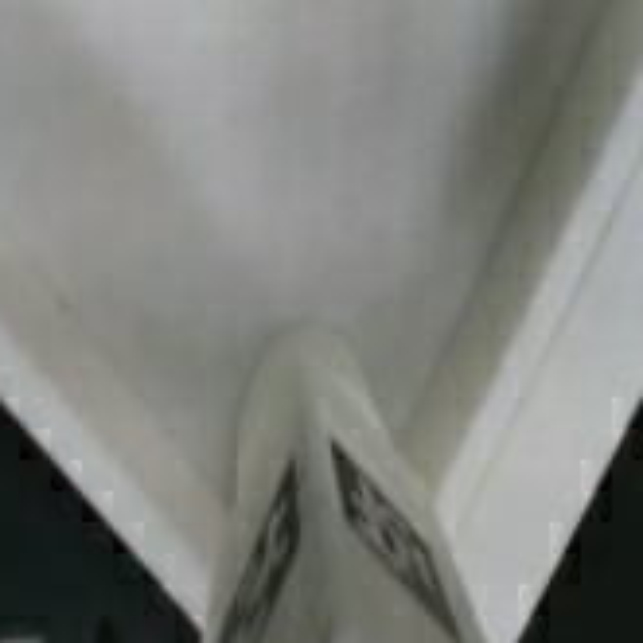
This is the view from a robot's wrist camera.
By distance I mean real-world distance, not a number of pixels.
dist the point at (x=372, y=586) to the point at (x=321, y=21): 9 cm.
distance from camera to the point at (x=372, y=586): 7 cm.
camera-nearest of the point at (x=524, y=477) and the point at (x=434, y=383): The point at (x=524, y=477).
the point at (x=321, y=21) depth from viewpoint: 14 cm.
